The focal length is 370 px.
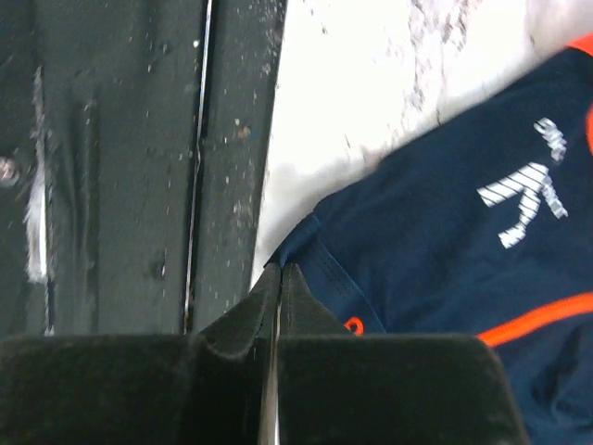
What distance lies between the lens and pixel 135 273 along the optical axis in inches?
6.76

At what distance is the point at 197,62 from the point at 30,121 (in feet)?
0.237

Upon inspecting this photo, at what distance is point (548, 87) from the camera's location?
0.164 m

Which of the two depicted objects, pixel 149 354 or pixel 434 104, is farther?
pixel 434 104

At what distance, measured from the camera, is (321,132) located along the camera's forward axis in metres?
0.164

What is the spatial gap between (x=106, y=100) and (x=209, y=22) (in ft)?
0.177

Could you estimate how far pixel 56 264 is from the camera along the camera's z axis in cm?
16.3

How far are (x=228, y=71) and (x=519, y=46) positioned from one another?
132 millimetres

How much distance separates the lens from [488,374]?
0.104 feet

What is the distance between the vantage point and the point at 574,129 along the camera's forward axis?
0.551 ft

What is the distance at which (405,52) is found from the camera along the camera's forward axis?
0.521ft

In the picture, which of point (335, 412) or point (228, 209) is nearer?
point (335, 412)

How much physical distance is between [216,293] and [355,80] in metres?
0.119

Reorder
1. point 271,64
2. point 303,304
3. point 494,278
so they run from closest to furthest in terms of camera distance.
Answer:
point 303,304 → point 271,64 → point 494,278

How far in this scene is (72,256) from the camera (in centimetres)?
16.4

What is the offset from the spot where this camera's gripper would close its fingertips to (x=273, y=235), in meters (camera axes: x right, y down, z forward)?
(-0.006, -0.015, 0.024)

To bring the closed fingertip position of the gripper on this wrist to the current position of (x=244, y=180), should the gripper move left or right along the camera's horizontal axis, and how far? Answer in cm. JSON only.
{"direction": "left", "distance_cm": 1.9}

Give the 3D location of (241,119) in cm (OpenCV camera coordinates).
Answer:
(-2.6, -4.7, 16.2)

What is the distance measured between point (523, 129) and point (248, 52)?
0.129m

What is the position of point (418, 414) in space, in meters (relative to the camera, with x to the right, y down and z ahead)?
(0.010, 0.016, 0.030)

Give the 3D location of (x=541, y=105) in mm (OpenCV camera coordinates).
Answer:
(111, -55, 165)

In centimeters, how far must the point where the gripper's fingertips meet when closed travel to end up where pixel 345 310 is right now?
4.6

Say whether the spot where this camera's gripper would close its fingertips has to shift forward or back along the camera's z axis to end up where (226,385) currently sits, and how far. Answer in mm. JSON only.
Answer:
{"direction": "back", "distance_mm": 101}

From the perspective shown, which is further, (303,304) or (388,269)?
(388,269)

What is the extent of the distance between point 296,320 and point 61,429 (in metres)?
0.061

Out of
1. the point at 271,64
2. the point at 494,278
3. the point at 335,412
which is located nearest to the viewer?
the point at 335,412

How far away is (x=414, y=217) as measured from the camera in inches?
6.77
